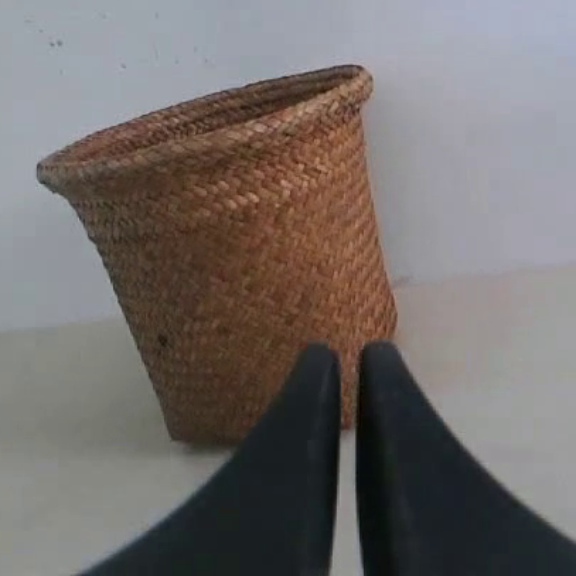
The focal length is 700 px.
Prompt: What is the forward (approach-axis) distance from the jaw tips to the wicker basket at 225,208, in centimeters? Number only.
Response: 31

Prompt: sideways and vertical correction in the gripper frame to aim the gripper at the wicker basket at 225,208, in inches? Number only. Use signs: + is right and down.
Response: -3, 3

